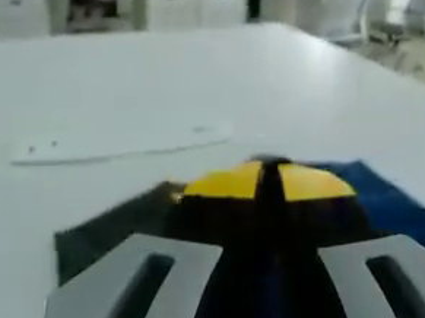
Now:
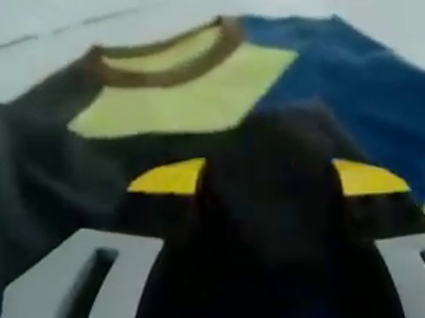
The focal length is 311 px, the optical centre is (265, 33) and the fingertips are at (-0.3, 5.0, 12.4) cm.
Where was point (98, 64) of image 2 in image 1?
[165, 201]
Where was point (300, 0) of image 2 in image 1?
[327, 138]
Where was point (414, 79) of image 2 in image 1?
[414, 215]
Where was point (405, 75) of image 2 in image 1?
[408, 212]
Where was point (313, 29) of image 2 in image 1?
[341, 174]
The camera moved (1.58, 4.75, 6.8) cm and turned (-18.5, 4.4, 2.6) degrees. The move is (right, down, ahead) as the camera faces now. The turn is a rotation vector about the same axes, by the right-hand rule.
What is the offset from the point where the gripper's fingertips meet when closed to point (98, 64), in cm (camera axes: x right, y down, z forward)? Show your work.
Same point in image 1: (165, 201)
Lens distortion: noticeable, but triangulation still works here
With the camera's turn undone = (165, 201) rotated by (18.5, -4.4, -2.6) degrees = (156, 94)
Disparity in x = 156 − 98 = 58 px
Pixels from centre = 156 − 265 = -109 px
Depth = (focal length × move right − pixels from centre × move ahead) ÷ disparity = (311 × 1.58 − (-109) × 6.8) ÷ 58 = (491.38 − (-741.2)) ÷ 58 = 1232.58 ÷ 58 = 21.3 cm
Right of the camera ≈ -12.9 cm
Down from the camera ≈ 2.4 cm
From the fingertips = (right, down, depth) − fingertips = (-12.9, 2.4, 21.3) − (-0.3, 5.0, 12.4) = (-12.6, -2.6, 8.9) cm
Between the fingers? no
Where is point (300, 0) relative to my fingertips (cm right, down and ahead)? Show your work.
Same point in image 1: (327, 138)
Lens distortion: too large to triangulate
Depth by eye ≈ 33.7 cm
Right of the camera = (x − centre x) × depth ÷ focal length = (300 − 265) × 33.7 ÷ 311 = 3.8 cm
Down from the camera = (y − centre y) × depth ÷ focal length = (0 − 33) × 33.7 ÷ 311 = -3.6 cm
From the fingertips = (right, down, depth) − fingertips = (3.8, -3.6, 33.7) − (-0.3, 5.0, 12.4) = (4.1, -8.6, 21.3) cm
Between the fingers? no
